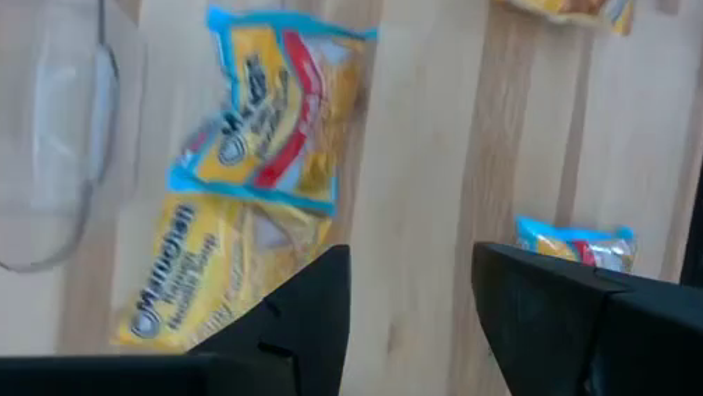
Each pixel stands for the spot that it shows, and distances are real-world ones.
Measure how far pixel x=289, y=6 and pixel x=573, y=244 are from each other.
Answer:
289 mm
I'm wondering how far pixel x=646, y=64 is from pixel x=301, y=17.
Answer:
303 mm
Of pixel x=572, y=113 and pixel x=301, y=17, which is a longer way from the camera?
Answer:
Pixel x=572, y=113
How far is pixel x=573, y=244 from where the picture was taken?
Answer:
353 mm
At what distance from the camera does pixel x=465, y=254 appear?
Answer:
378 mm
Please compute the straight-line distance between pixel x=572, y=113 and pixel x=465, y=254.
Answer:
153 mm
